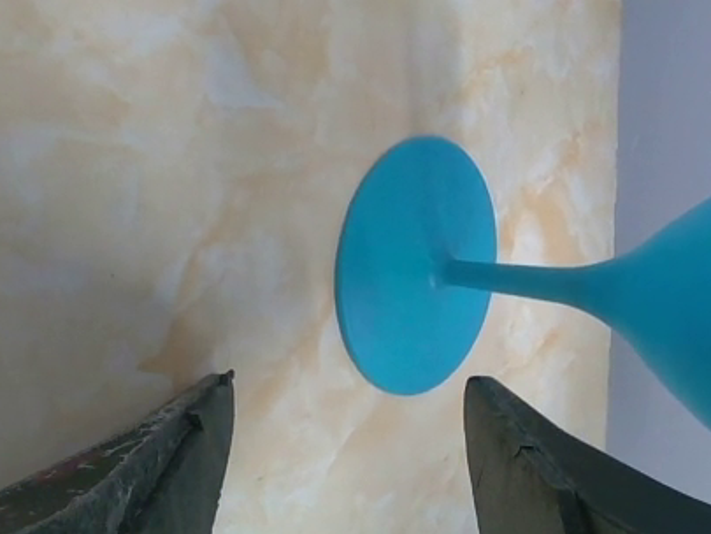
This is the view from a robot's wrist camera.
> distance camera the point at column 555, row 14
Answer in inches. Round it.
10 in
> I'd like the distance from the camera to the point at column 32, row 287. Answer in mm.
120 mm
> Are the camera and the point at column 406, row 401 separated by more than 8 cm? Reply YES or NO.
YES
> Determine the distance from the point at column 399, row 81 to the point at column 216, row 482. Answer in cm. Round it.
11 cm
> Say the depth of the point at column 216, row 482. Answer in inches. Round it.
6 in
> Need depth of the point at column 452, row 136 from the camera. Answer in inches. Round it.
8 in
